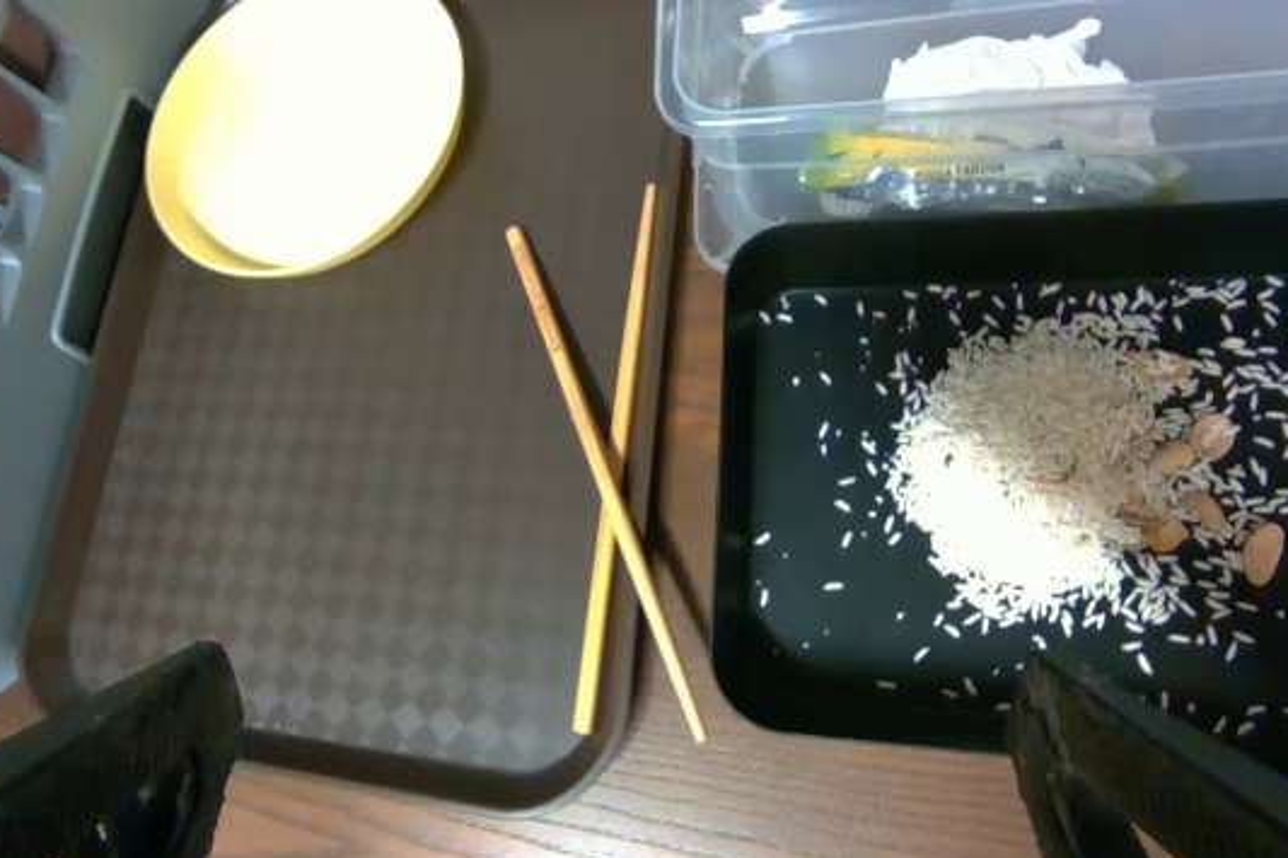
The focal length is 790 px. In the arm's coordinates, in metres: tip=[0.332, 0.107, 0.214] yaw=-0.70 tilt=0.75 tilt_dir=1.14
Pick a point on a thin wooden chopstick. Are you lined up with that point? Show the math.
Thin wooden chopstick: at (598, 450)
Where the gripper would land if lowered straight down: (757, 684)
Offset right in the picture ~ -0.062 m
Offset up in the picture ~ 0.093 m
Picture right, in the arm's axes = (cos(yaw), sin(yaw)) = (cos(-0.70), sin(-0.70)) = (0.765, -0.644)
Picture up, in the arm's axes = (-sin(yaw), cos(yaw)) = (0.644, 0.765)
Move = offset right * picture right + offset up * picture up = -0.062 * (0.765, -0.644) + 0.093 * (0.644, 0.765) = (0.012, 0.111) m
New position = tip + move = (0.332, 0.107) + (0.012, 0.111) = (0.344, 0.218) m
Distance to move = sqrt(0.012**2 + 0.111**2) = 0.112 m
Lined up (within 0.02 m)? 0.112 >= 0.02, so no
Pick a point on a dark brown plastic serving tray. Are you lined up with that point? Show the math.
Dark brown plastic serving tray: at (327, 511)
Where the gripper would land if lowered straight down: (757, 684)
Offset right in the picture ~ -0.192 m
Offset up in the picture ~ 0.075 m
Picture right, in the arm's axes = (cos(yaw), sin(yaw)) = (cos(-0.70), sin(-0.70)) = (0.765, -0.644)
Picture up, in the arm's axes = (-sin(yaw), cos(yaw)) = (0.644, 0.765)
Move = offset right * picture right + offset up * picture up = -0.192 * (0.765, -0.644) + 0.075 * (0.644, 0.765) = (-0.099, 0.181) m
New position = tip + move = (0.332, 0.107) + (-0.099, 0.181) = (0.233, 0.288) m
Distance to move = sqrt((-0.099)**2 + 0.181**2) = 0.206 m
Lined up (within 0.02 m)? 0.206 >= 0.02, so no
